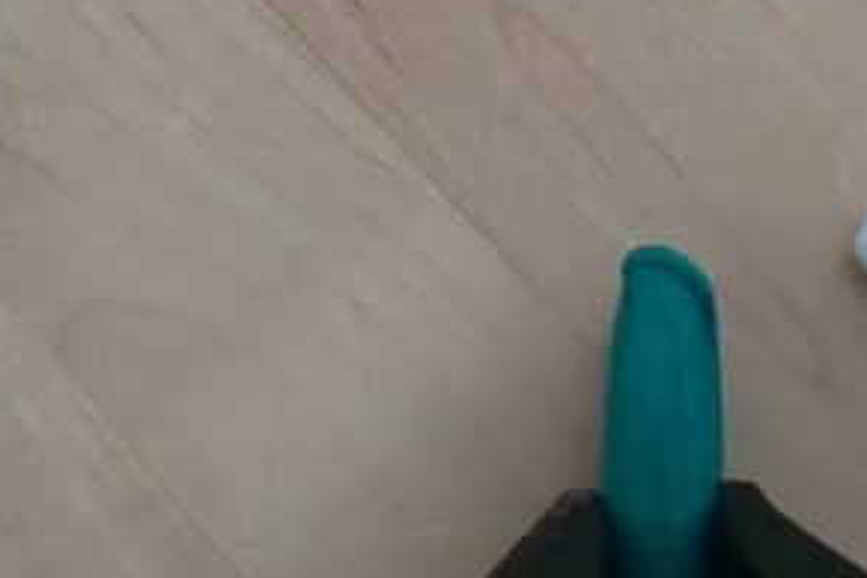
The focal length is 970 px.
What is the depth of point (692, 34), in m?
0.104
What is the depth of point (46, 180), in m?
0.099
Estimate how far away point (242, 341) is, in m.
0.099
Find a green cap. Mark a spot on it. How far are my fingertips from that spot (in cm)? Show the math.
Where the fingertips would meet: at (643, 525), depth ~ 10.9 cm
Green cap: at (656, 403), depth ~ 9.3 cm
Forward = object depth - fingertip depth = 9.3 - 10.9 = -1.6 cm
Right of the fingertips ~ 0.0 cm
Down from the fingertips ~ -1.4 cm
Total distance = sqrt(forward**2 + right**2 + down**2) = sqrt((-1.6)**2 + 0.0**2 + (-1.4)**2) = 2.1 cm
